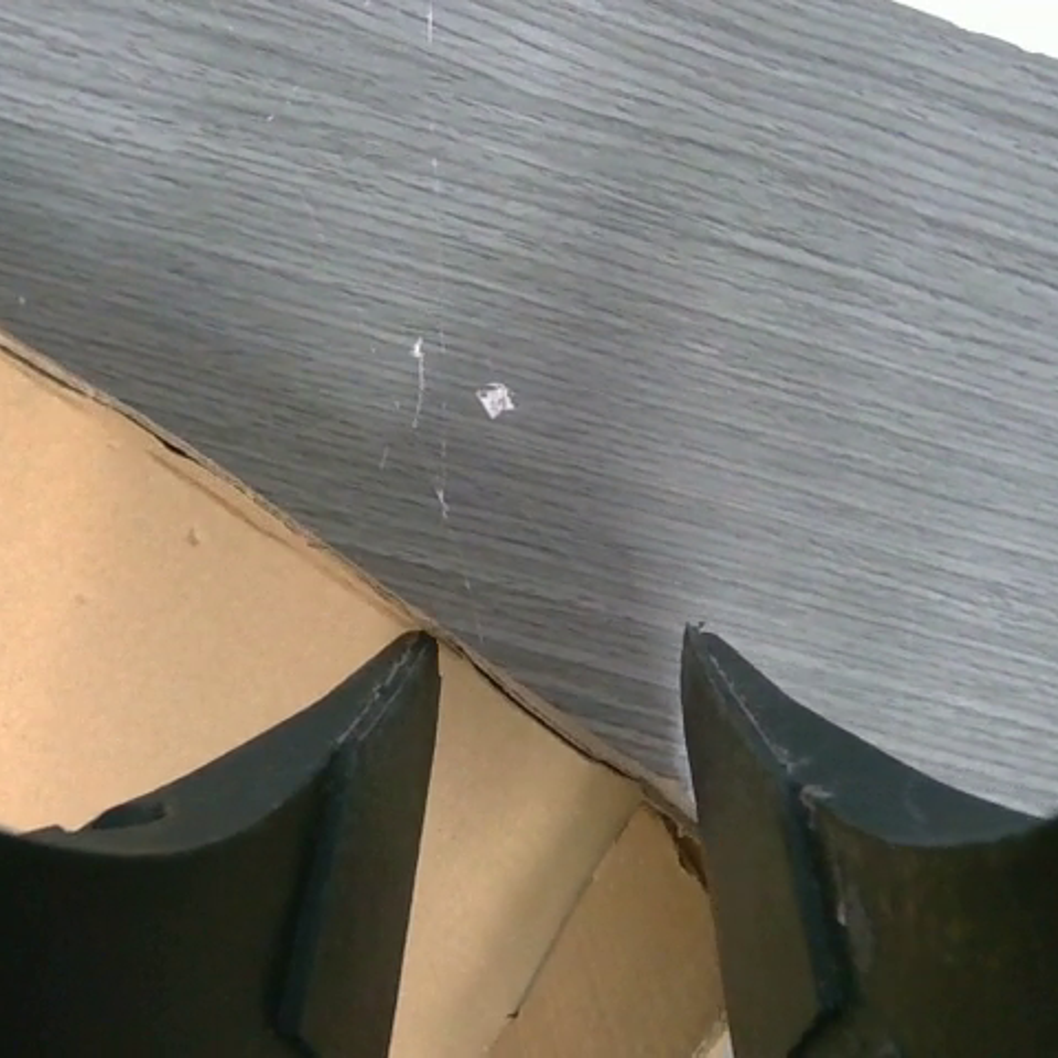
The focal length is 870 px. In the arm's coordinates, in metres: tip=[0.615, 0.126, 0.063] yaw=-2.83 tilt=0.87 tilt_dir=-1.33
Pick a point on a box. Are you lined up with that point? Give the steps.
Box: at (100, 616)
Going straight down, the gripper lands at: (542, 619)
Gap right in the picture ~ -0.095 m
Gap up in the picture ~ 0.001 m
Picture right, in the arm's axes = (cos(yaw), sin(yaw)) = (cos(-2.83), sin(-2.83)) = (-0.952, -0.307)
Picture up, in the arm's axes = (-sin(yaw), cos(yaw)) = (0.307, -0.952)
Move = gap right * picture right + gap up * picture up = -0.095 * (-0.952, -0.307) + 0.001 * (0.307, -0.952) = (0.091, 0.028) m
New position = tip + move = (0.615, 0.126) + (0.091, 0.028) = (0.706, 0.154) m
Length of the move = sqrt(0.091**2 + 0.028**2) = 0.095 m
Lined up (within 0.02 m)? 0.095 >= 0.02, so no
